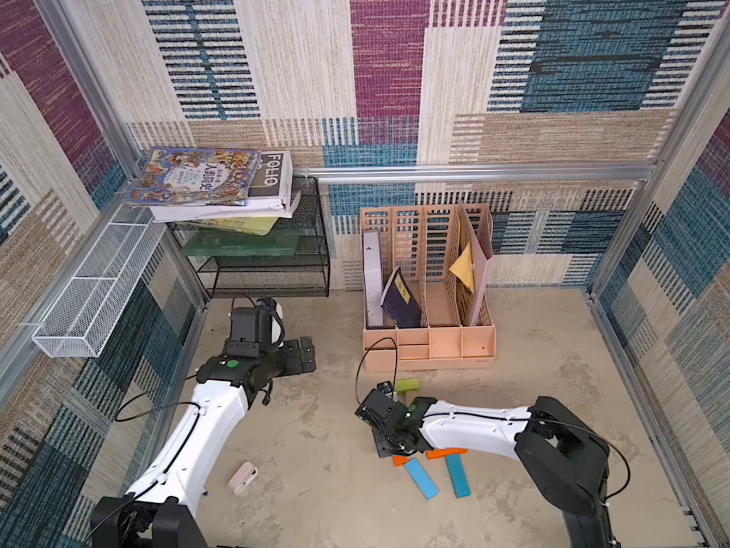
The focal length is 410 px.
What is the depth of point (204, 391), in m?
0.548
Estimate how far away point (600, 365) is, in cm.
107.4
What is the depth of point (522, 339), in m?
1.135
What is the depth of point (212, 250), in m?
0.960
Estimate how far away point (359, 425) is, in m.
0.766
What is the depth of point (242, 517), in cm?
83.5
